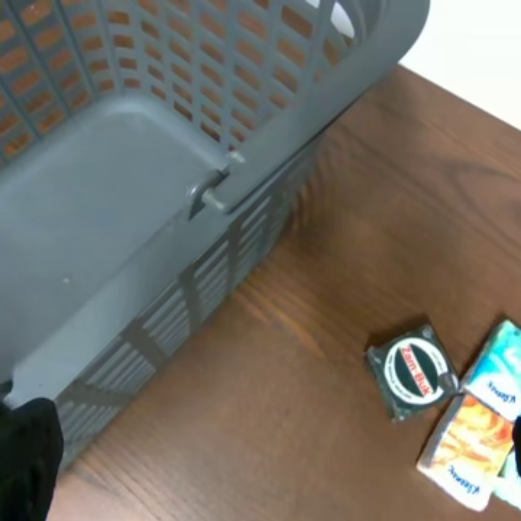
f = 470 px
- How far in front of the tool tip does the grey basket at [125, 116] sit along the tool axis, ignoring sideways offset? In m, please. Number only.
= 0.413
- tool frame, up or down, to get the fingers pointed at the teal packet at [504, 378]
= down
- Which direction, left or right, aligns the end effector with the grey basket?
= left
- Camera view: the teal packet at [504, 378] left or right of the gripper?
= right
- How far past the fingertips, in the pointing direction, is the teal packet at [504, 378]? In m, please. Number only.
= 0.243
